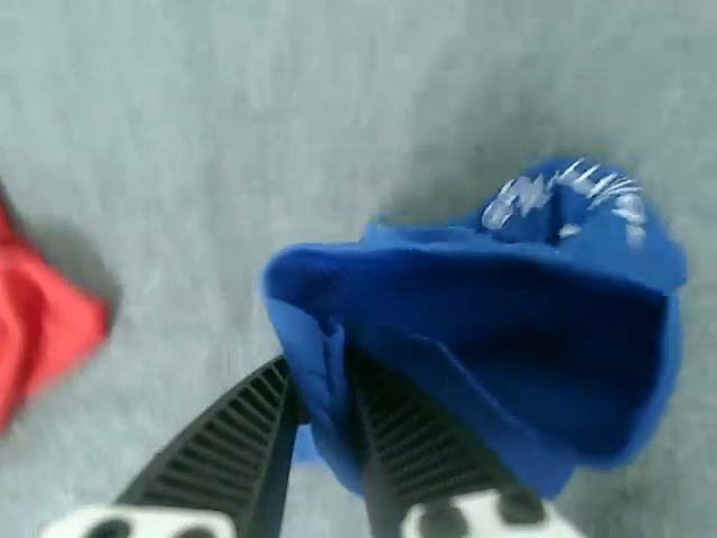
**Question:** Can you see whether the red cloth at (40,325) or the spot at (316,408) is farther from the camera?
**Answer:** red cloth at (40,325)

**Question:** Can you see whether the spot at (325,22) or the spot at (618,482) is farther from the camera?
**Answer:** spot at (325,22)

**Question:** The spot at (683,311) — depth (metres)? Digits only.
**Answer:** 0.272

**Question:** Identify whichever of the spot at (304,500) and the spot at (163,73) lies farther from the camera.
**Answer:** spot at (163,73)

